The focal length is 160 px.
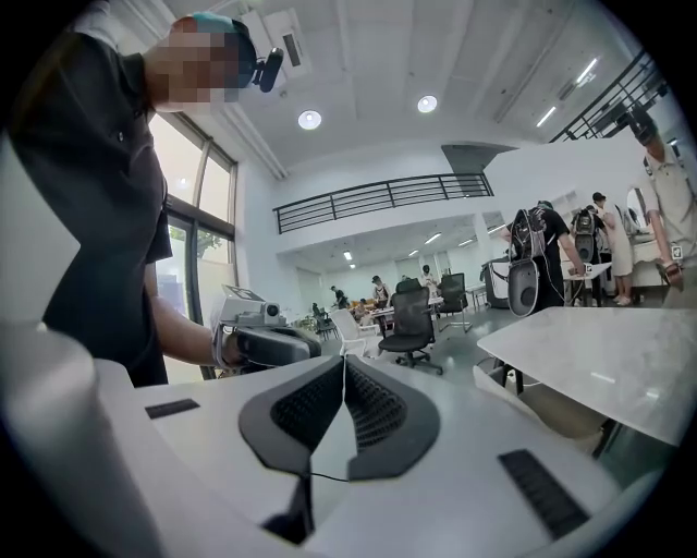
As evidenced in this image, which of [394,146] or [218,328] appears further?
[394,146]

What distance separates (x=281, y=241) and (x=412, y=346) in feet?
12.935

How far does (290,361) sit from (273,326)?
10.6 centimetres

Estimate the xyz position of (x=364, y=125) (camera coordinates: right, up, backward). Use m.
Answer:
(0.448, 4.209, -3.606)

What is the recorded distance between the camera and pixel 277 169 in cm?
395.7

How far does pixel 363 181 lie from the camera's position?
419.8cm

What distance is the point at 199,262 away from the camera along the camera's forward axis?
6.941ft

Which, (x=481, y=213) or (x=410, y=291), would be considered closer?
(x=410, y=291)

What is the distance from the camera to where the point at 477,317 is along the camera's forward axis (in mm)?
2878

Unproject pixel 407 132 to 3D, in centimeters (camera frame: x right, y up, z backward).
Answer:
(182.0, 441.6, -388.8)

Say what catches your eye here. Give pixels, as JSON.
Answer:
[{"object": "table", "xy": [610, 359]}]

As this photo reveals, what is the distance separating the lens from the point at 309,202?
427.1 centimetres

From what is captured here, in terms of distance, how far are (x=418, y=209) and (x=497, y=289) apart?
8.704 feet

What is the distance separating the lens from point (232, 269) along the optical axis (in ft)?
9.272

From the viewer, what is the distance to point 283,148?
369.2 cm

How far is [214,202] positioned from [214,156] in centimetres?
113.5

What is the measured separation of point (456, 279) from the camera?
280.1 cm

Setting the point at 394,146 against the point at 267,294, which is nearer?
the point at 267,294
